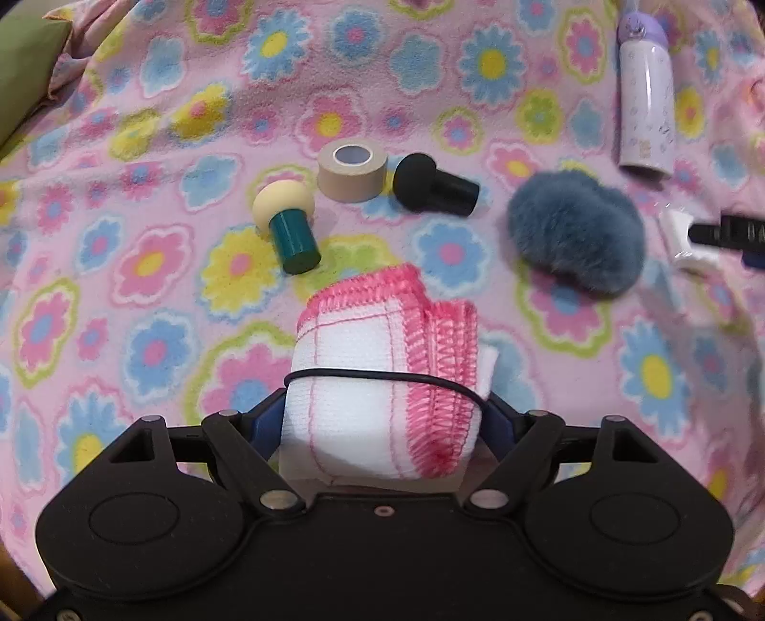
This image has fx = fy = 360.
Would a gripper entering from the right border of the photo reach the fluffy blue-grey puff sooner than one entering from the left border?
yes
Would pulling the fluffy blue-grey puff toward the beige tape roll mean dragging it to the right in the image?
no
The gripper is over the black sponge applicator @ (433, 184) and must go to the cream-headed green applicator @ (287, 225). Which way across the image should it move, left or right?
left
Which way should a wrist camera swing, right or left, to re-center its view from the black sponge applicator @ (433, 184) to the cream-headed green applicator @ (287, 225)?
left
